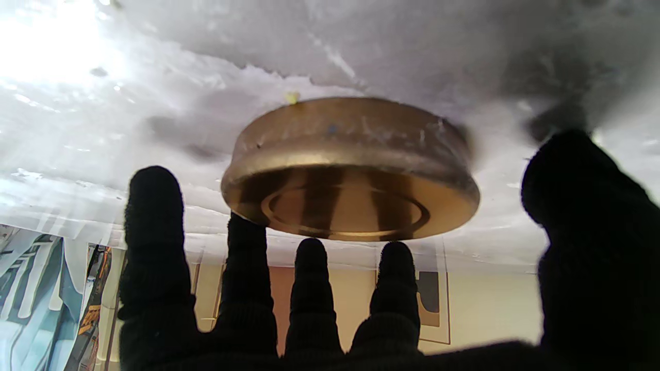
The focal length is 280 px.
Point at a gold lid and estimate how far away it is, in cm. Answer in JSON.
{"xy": [351, 170], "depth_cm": 6.8}
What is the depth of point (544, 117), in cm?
7.4
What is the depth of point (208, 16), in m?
0.056
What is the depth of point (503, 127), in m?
0.079
